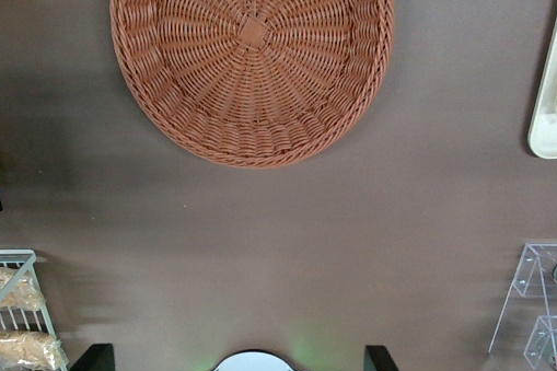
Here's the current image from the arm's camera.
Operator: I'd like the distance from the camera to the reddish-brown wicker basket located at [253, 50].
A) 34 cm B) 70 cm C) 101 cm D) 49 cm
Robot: D) 49 cm
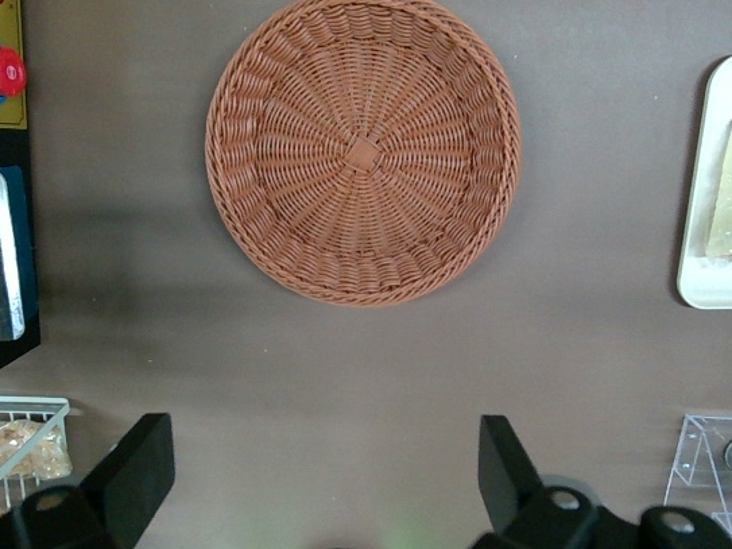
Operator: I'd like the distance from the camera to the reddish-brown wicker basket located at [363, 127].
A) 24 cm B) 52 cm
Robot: B) 52 cm
